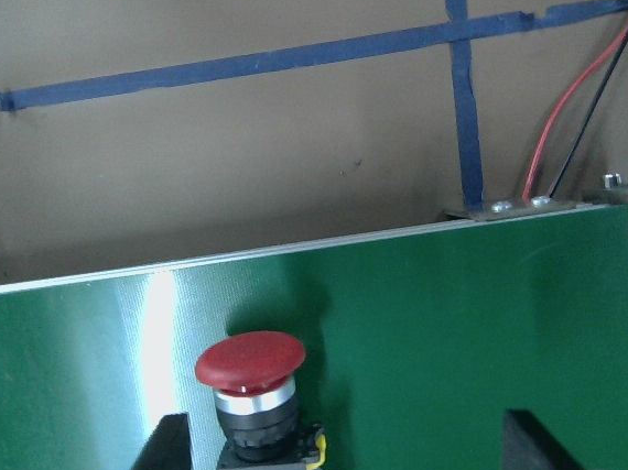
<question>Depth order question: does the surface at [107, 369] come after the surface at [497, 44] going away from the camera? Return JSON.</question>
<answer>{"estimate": false}</answer>
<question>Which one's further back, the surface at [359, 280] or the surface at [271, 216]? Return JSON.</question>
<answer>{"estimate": "surface at [271, 216]"}</answer>
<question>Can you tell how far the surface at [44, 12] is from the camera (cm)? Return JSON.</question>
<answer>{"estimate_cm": 26.5}</answer>
